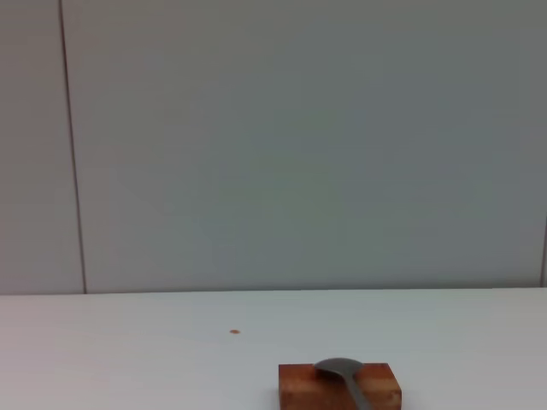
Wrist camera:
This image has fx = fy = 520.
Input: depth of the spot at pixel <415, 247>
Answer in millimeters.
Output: 455
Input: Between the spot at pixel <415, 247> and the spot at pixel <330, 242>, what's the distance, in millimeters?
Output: 74
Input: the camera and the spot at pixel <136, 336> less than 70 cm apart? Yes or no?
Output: Yes.
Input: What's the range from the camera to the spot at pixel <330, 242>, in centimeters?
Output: 45.4
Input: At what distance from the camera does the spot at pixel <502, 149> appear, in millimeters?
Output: 438
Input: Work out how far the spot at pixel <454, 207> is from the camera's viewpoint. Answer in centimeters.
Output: 44.8
